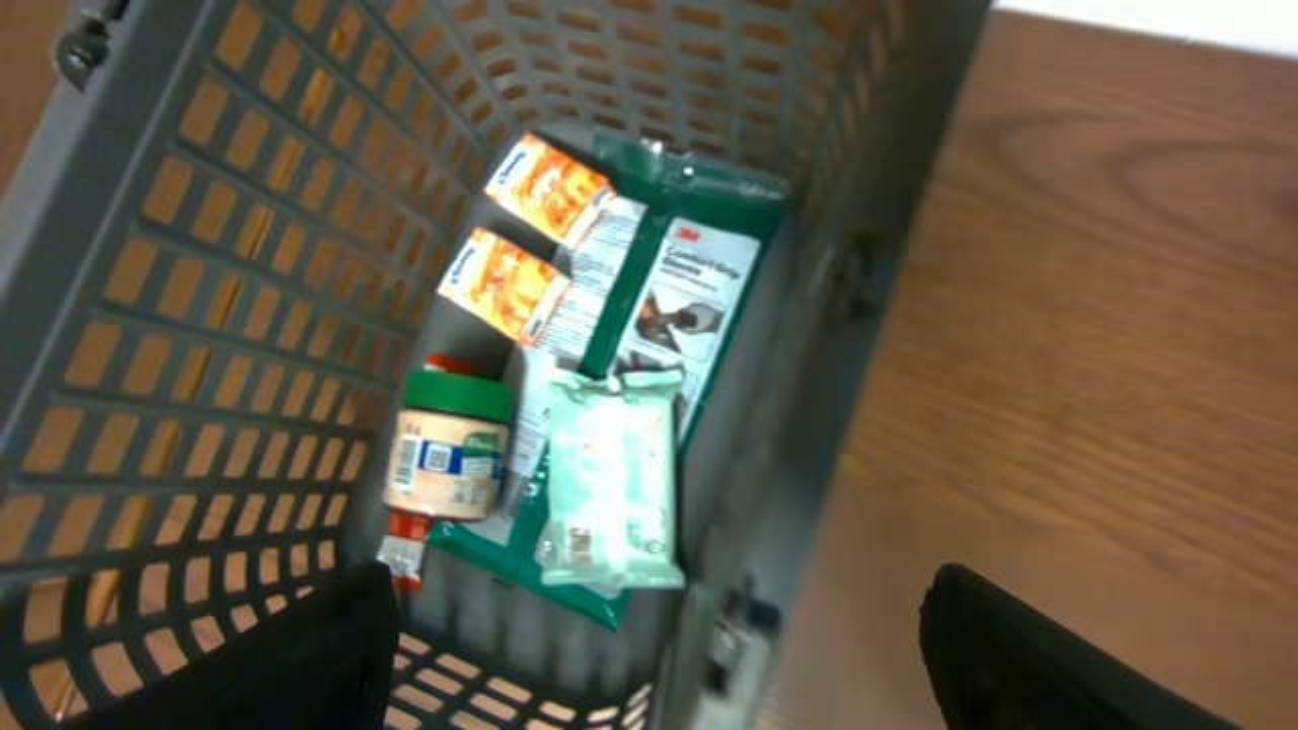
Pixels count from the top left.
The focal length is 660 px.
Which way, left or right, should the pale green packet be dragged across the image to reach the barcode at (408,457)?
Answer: left
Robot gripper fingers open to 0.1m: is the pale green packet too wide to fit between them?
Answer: no
